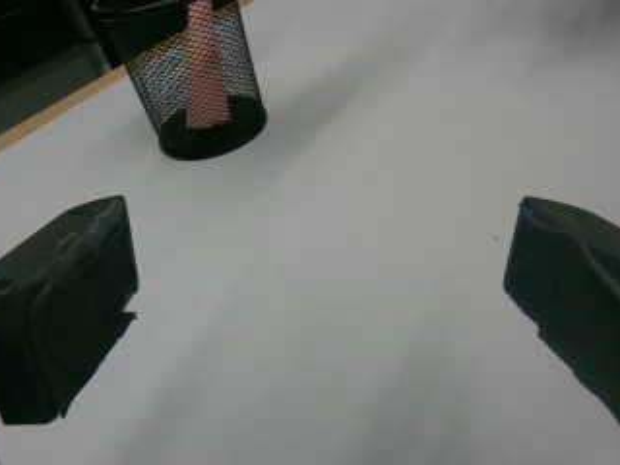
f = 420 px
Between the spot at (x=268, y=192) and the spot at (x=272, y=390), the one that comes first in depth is the spot at (x=272, y=390).
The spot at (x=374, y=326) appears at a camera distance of 6.7 inches.
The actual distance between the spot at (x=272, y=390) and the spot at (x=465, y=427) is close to 2.7 inches.
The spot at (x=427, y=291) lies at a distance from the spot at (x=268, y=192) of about 4.5 inches.
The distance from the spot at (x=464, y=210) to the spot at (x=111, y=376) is 7.1 inches.
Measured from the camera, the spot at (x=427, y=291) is 7.1 inches away.
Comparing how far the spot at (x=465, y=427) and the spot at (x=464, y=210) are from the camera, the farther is the spot at (x=464, y=210).
